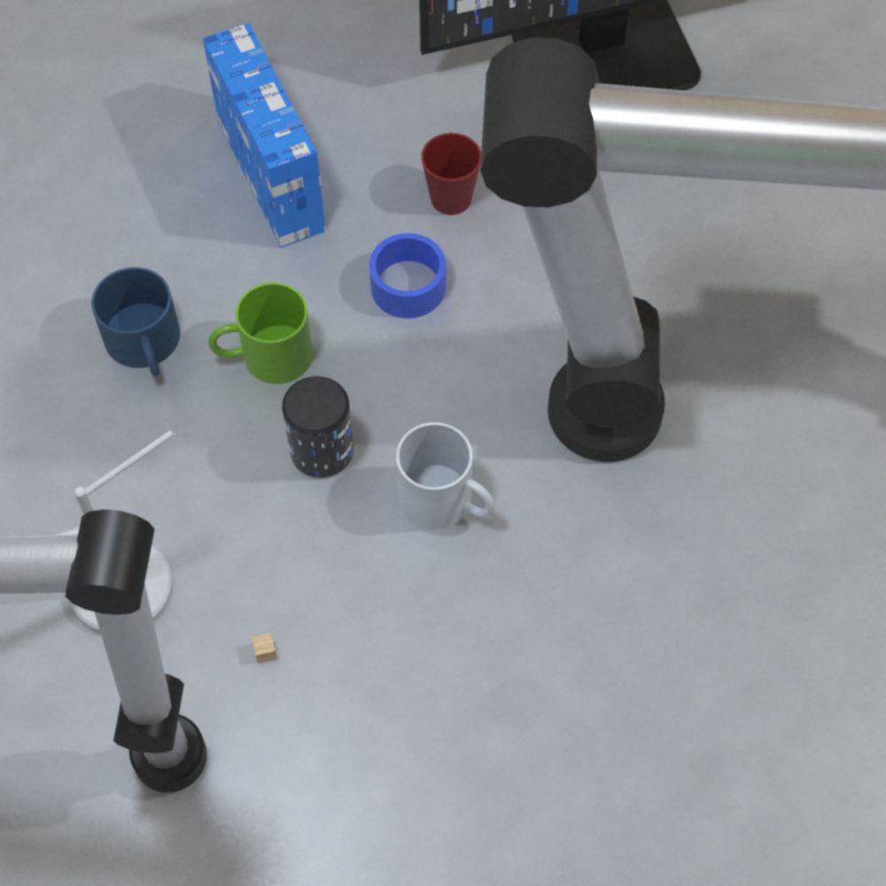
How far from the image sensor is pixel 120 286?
76.44 inches

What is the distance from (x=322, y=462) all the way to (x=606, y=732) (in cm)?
43.2

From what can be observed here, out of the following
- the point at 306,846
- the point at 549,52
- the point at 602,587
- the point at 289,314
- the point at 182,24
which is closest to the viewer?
the point at 549,52

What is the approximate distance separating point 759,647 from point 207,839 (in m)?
0.62

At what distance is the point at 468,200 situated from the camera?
203.4cm

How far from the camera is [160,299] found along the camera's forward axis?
1.96 m

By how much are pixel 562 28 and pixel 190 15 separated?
0.50 metres

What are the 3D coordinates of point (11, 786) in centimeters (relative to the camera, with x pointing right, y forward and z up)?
(-44.8, 170.3, -35.6)

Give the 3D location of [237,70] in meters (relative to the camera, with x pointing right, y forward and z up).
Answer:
(-0.245, 1.958, 0.445)

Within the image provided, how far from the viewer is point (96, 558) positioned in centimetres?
124.7

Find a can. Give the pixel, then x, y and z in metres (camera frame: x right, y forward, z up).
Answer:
(318, 426), at (-0.135, 1.780, 0.018)

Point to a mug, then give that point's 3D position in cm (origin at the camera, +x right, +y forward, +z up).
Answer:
(270, 322), at (-20.6, 195.8, 14.4)

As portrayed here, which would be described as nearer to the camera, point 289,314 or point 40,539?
point 40,539

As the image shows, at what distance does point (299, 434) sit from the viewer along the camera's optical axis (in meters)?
1.79

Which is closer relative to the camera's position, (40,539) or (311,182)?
(40,539)

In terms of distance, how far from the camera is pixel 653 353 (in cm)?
178.3

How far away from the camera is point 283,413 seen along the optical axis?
5.877ft

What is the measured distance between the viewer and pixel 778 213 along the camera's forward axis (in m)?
2.05

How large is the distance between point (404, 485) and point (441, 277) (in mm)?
296
